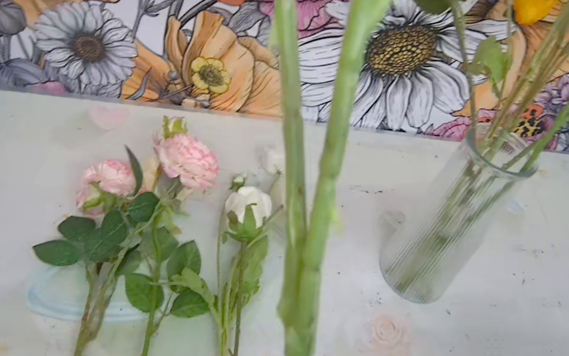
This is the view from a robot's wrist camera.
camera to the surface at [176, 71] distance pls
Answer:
Looks like 60.9 cm.
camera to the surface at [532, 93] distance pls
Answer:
Looks like 35.3 cm.
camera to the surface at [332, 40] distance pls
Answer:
Looks like 58.6 cm.
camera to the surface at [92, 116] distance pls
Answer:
Looks like 57.4 cm.
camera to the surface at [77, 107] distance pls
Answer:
Looks like 57.8 cm.
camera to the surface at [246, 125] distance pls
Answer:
Looks like 62.5 cm.
